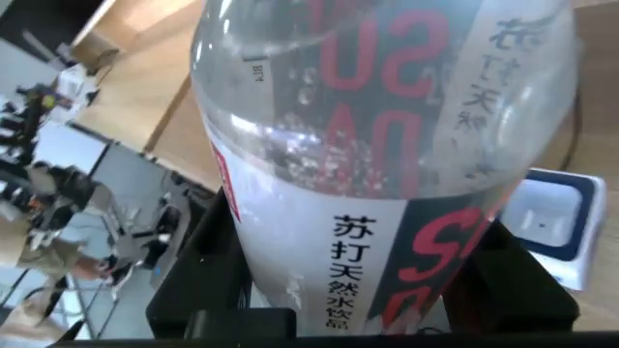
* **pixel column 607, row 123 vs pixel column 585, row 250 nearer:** pixel column 585, row 250
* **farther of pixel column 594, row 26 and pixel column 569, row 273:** pixel column 594, row 26
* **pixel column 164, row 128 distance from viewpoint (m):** 0.689
